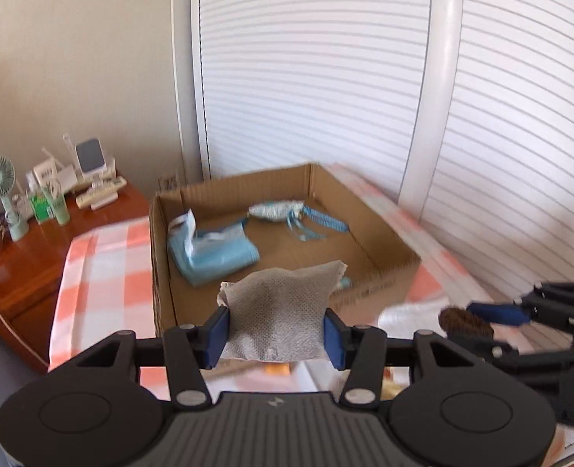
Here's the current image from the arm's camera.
Q: Is the point at <277, 210> or the cardboard box at <378, 279> the nearer one?
A: The cardboard box
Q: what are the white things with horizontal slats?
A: they look like window blinds or shutters.
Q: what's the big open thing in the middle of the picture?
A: it's an open cardboard box.
Q: Could you check which is nearer to the camera, the spot at pixel <308, 331> or the spot at pixel <301, 240>?
A: The spot at pixel <308, 331>
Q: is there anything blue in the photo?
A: yes, there is
Q: What's the distance between the cardboard box at <378, 279> and the point at <277, 210>? No need to be exact.
A: 19 centimetres
